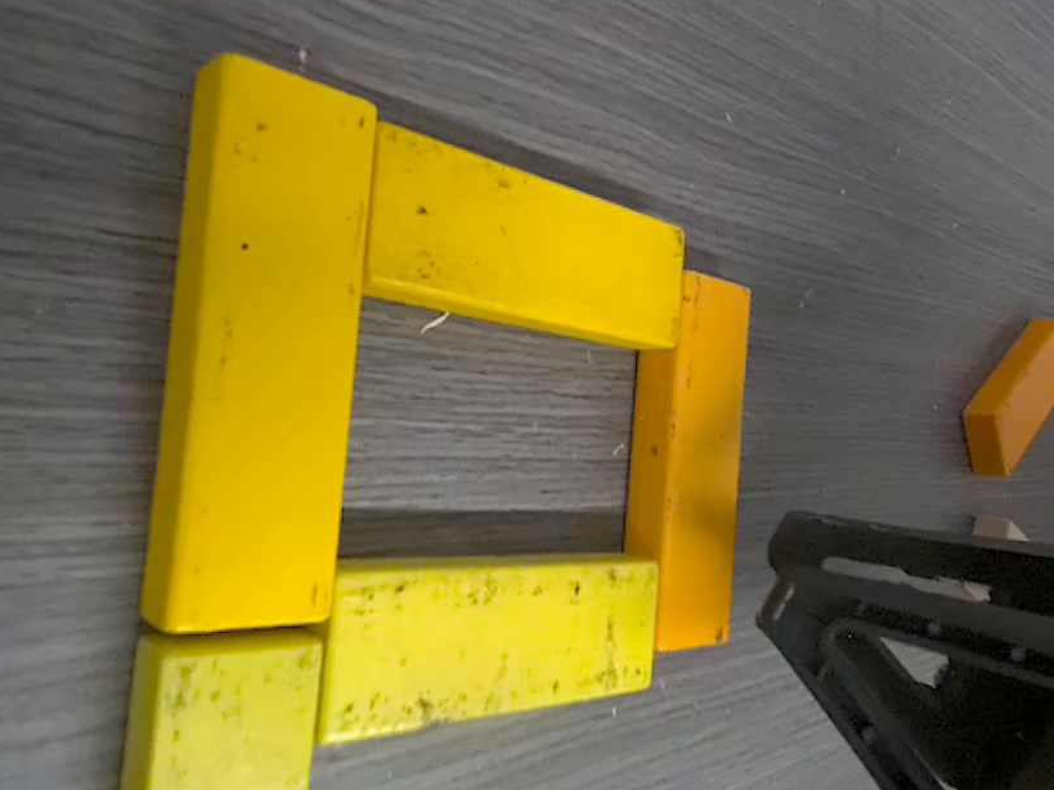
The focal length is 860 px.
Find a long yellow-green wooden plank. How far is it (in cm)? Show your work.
Position in the image: (517, 632)
Opposite edges: (485, 559), (489, 716)
Span in pixels = √((489 − 485)² + (716 − 559)²) = 157 px
Physical span ≈ 3.1 cm
Distance = focal length × physical span ÷ span in pixels = 860 × 3.1 ÷ 157 = 17.0 cm
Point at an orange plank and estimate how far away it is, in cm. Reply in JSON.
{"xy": [689, 381], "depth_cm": 22.1}
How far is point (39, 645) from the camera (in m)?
0.14
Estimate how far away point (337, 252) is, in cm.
15.6
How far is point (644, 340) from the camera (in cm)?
21.1
